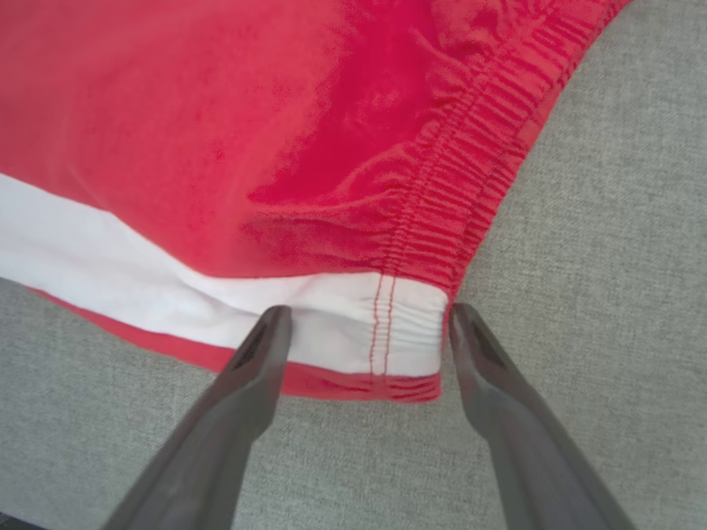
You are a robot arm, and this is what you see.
depth reading for the spot at pixel (131, 156) ... 11.8 centimeters
the spot at pixel (683, 7) depth value ... 11.2 centimeters
camera proximity the spot at pixel (617, 220) vs the spot at pixel (559, 472) ... the spot at pixel (559, 472)
distance camera to the spot at pixel (262, 238) ... 10.8 centimeters
depth at the spot at pixel (452, 67) ... 10.5 centimeters
